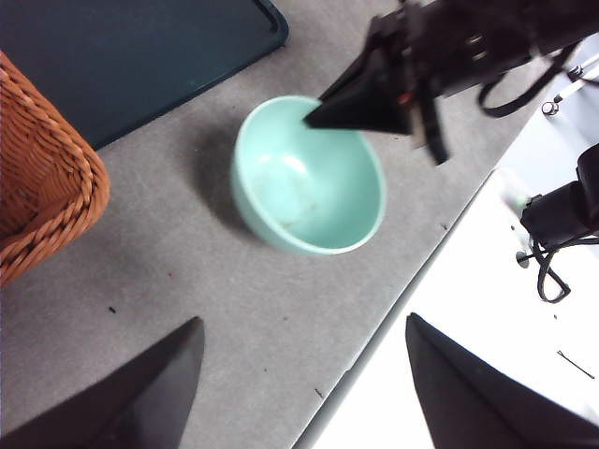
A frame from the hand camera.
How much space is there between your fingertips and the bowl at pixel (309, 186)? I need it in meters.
About 0.251 m.
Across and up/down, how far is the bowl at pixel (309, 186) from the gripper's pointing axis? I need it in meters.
0.001 m right, then 0.026 m down.
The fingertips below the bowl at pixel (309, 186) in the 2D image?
Yes.
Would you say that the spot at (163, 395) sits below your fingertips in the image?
Yes.
